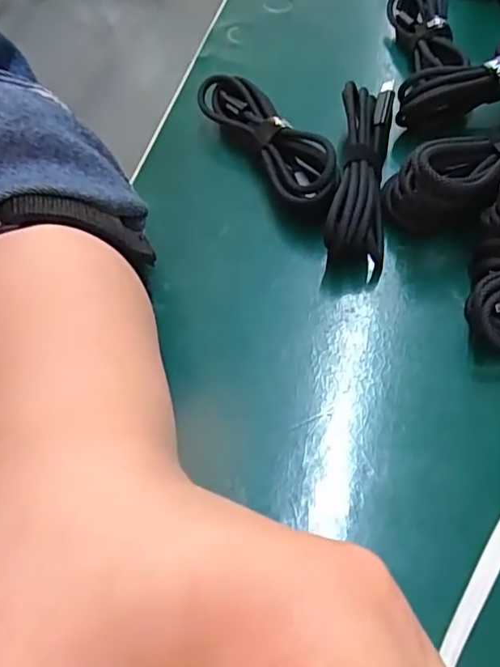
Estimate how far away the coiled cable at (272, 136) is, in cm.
29.1
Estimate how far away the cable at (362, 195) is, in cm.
27.6
